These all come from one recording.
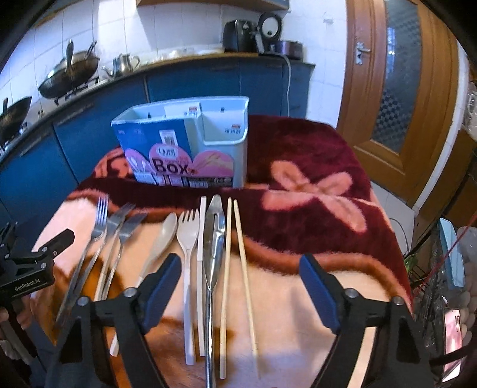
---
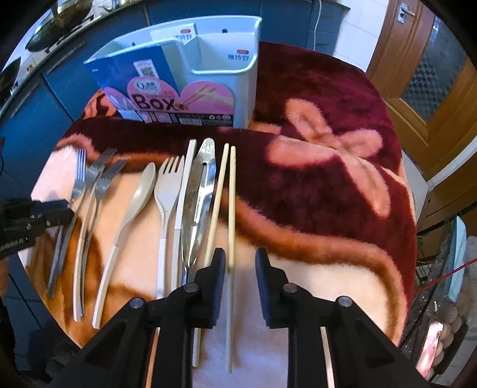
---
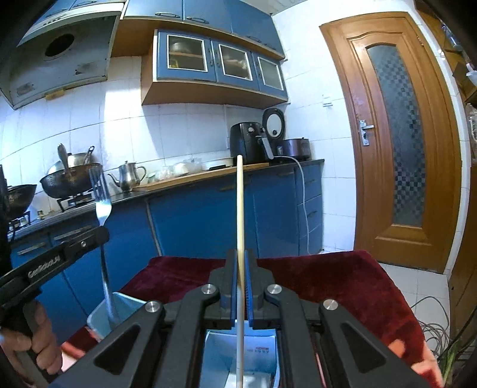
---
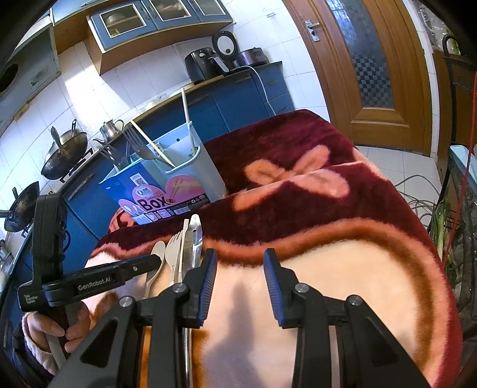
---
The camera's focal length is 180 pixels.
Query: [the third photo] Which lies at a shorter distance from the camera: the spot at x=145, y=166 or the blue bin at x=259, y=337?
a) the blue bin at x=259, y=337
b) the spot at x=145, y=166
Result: a
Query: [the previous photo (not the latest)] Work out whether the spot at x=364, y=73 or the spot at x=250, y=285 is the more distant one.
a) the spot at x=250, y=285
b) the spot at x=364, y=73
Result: b
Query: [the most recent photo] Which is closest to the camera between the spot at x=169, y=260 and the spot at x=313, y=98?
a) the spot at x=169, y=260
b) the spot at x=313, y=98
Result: a
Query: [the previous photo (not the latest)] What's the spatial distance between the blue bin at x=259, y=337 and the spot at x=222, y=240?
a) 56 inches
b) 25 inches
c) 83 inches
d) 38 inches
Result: b
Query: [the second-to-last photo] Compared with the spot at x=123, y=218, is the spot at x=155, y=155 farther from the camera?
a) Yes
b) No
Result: a
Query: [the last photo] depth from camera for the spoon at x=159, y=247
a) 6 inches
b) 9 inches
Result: b
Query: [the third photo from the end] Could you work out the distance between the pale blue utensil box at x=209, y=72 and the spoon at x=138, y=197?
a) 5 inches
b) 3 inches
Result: a
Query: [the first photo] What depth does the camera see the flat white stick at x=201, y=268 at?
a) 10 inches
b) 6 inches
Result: b
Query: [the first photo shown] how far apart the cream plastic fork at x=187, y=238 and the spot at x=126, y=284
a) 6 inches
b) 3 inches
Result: b
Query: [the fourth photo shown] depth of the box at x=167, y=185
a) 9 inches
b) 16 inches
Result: a
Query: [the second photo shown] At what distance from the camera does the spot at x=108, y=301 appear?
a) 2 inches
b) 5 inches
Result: b
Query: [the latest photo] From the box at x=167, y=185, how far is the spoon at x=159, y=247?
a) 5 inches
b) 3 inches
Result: b
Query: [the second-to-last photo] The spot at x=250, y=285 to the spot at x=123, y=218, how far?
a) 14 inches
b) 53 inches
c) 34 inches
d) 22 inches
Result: d
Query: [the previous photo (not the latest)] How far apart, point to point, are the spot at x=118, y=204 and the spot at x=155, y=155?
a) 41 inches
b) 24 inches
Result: b
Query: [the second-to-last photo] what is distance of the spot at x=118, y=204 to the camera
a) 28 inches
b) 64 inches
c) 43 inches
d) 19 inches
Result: d
